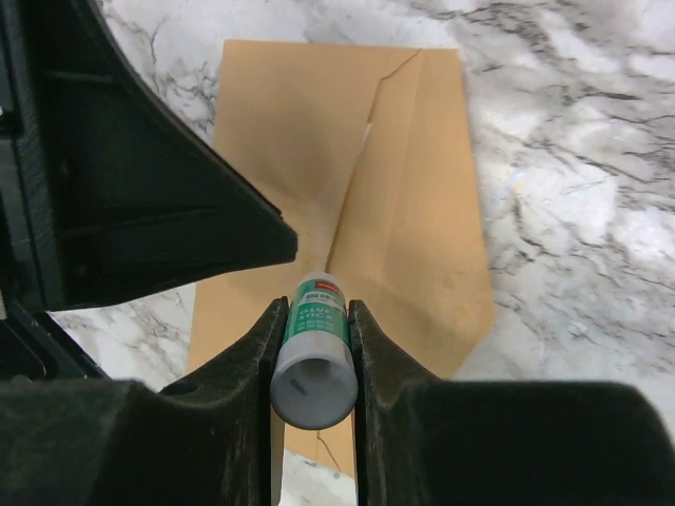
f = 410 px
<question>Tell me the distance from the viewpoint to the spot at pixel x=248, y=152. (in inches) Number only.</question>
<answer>9.0</answer>
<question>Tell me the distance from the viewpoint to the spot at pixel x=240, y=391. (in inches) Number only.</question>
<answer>2.8</answer>
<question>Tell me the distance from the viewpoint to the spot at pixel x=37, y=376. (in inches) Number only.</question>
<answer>12.1</answer>
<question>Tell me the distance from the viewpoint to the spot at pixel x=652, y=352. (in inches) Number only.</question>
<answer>6.8</answer>
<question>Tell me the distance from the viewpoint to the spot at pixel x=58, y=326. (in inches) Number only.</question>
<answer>11.9</answer>
